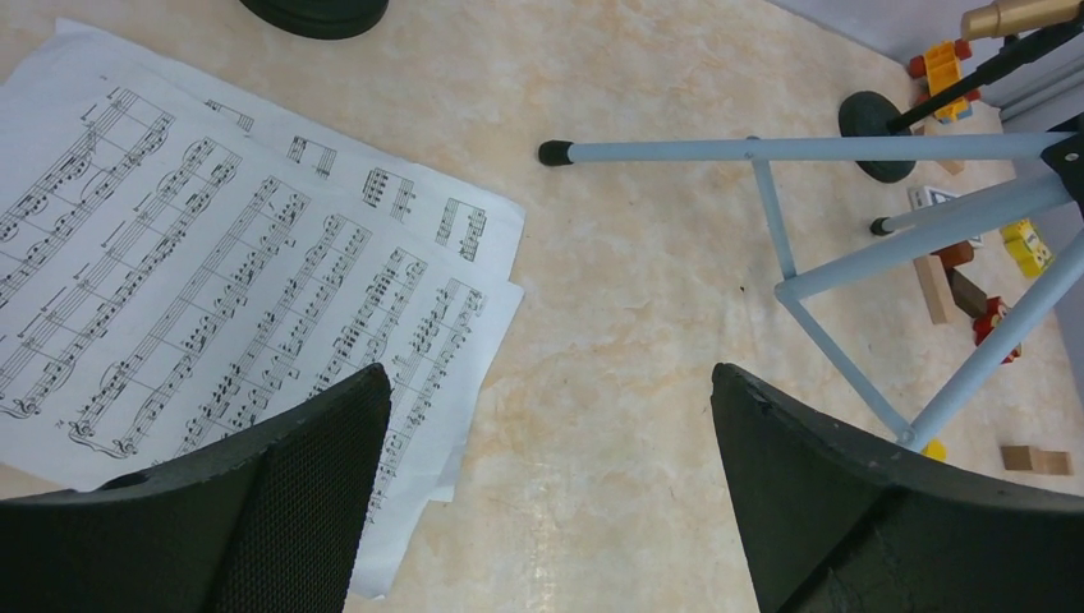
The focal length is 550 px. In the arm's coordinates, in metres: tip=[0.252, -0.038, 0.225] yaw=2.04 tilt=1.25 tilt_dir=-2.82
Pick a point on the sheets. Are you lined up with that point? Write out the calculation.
Sheets: at (217, 281)
Spot straight below the gripper: (408, 447)
Error right in the image ≈ -0.116 m
Error up in the image ≈ 0.087 m
Image right, in the arm's axes = (cos(yaw), sin(yaw)) = (cos(2.04), sin(2.04)) = (-0.452, 0.892)
Image up, in the arm's axes = (-sin(yaw), cos(yaw)) = (-0.892, -0.452)
Move = error right × image right + error up × image up = -0.116 × (-0.452, 0.892) + 0.087 × (-0.892, -0.452) = (-0.025, -0.143) m
Target = tip + move = (0.252, -0.038) + (-0.025, -0.143) = (0.227, -0.181) m
Length of the move = √((-0.025)² + (-0.143)²) = 0.145 m
Lined up (within 0.02 m)? 0.145 ≥ 0.02, so no
